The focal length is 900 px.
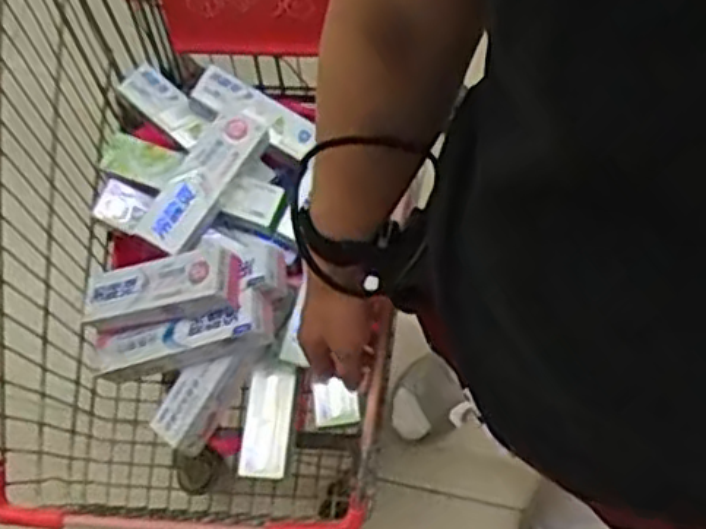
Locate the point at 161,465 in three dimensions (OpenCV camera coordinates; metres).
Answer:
(-0.229, 0.240, 1.087)

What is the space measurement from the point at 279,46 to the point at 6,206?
0.395m

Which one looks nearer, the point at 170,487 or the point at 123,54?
the point at 170,487

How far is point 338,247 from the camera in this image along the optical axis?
27.02 inches

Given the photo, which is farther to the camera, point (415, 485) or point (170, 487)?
point (415, 485)

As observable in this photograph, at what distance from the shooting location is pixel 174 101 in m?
1.179

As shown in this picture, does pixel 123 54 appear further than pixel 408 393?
No

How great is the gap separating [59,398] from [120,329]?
116 millimetres

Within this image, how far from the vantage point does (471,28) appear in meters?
0.528

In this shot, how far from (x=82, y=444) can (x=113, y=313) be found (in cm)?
15.7

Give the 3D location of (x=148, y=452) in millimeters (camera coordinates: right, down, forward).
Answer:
(-246, 226, 1095)

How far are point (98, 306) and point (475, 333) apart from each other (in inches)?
28.14

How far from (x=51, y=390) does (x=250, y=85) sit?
1.439 ft

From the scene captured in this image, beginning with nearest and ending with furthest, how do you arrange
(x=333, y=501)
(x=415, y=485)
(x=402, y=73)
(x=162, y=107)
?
(x=402, y=73), (x=333, y=501), (x=162, y=107), (x=415, y=485)

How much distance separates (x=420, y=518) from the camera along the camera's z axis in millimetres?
1432

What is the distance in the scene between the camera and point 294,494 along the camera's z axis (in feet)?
3.458

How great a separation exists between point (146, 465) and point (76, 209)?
0.316 m

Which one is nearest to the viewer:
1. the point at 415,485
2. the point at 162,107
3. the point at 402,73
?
the point at 402,73

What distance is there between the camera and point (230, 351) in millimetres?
1035

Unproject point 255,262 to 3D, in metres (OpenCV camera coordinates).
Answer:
(-0.111, -0.002, 1.026)

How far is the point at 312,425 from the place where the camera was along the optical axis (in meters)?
1.098

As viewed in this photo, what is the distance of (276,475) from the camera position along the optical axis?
1.037 m

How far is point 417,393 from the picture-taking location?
148.5cm
